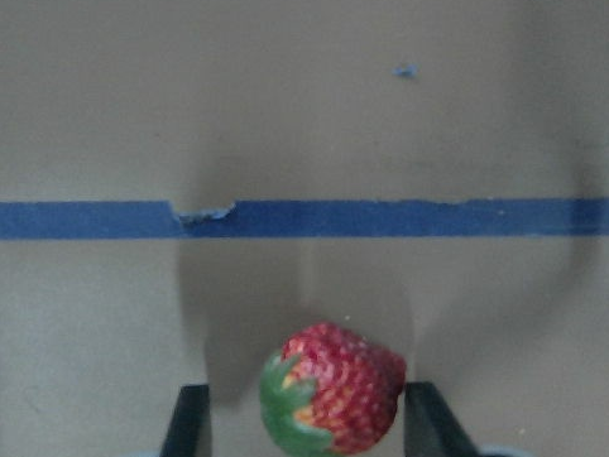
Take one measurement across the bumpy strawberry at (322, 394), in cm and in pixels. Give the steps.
True size ~ 3.2 cm
Opposite edges: (265, 365), (388, 427)
Size in pixels = sqrt((388 - 265)**2 + (427 - 365)**2) = 138 px
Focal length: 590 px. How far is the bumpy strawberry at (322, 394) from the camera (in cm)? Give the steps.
Distance from the camera = focal length * true size / size in pixels = 590 * 3.2 / 138 = 13.7 cm
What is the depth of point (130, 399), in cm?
16.0
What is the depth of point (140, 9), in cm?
13.7
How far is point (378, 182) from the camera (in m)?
0.147
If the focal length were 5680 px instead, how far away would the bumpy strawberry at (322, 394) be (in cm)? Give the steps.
Distance from the camera = focal length * true size / size in pixels = 5680 * 3.2 / 138 = 131.7 cm
